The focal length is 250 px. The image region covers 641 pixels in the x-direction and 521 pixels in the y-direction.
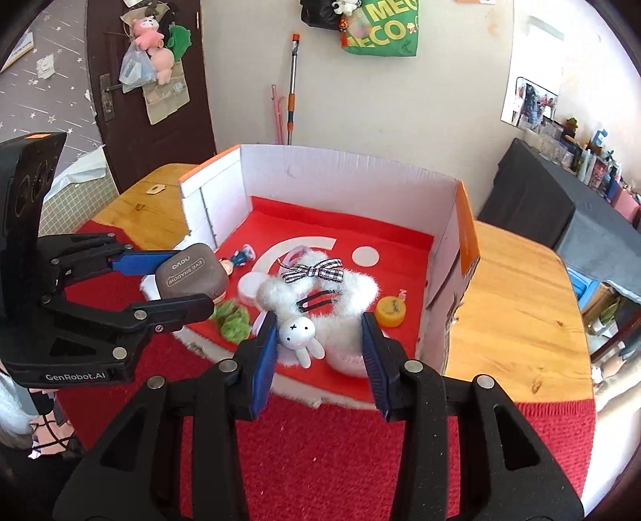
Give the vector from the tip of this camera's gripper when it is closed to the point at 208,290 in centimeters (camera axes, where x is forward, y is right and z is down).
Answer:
(1.3, -7.0, -1.5)

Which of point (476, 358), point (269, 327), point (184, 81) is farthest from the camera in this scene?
point (184, 81)

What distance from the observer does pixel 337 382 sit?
186 mm

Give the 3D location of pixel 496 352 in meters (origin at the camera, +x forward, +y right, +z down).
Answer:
(0.203, 0.193, 0.104)

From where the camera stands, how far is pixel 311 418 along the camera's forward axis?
0.17m

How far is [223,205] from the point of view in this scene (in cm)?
29.1

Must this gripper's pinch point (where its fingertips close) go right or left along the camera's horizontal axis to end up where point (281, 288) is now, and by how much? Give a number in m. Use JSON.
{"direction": "left", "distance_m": 0.019}

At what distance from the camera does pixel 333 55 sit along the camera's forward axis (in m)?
0.92

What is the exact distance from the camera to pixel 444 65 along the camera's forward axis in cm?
75.9

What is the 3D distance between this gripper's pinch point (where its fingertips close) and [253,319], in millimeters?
116

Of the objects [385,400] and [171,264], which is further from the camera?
[171,264]

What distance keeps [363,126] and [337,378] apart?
1246 millimetres

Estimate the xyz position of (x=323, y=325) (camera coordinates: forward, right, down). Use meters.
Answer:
(0.106, 0.002, 0.030)

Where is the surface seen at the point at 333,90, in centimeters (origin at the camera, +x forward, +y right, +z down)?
(105.6, 7.4, -84.6)

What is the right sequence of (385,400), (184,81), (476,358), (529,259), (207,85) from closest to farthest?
1. (385,400)
2. (476,358)
3. (529,259)
4. (184,81)
5. (207,85)

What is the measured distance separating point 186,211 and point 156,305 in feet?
0.54

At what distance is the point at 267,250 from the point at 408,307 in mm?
181

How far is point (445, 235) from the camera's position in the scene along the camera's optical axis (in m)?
0.27

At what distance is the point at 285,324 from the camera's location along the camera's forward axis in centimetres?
10.4

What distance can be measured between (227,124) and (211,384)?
1760 millimetres

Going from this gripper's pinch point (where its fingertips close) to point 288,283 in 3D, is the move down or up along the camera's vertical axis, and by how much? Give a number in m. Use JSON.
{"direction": "up", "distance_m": 0.023}

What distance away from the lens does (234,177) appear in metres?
0.30

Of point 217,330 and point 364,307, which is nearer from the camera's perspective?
point 364,307

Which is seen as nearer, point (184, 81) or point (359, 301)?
point (359, 301)

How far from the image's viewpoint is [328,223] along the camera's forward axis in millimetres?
327

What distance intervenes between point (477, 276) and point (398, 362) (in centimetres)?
27.5

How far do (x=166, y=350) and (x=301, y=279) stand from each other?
19.0cm
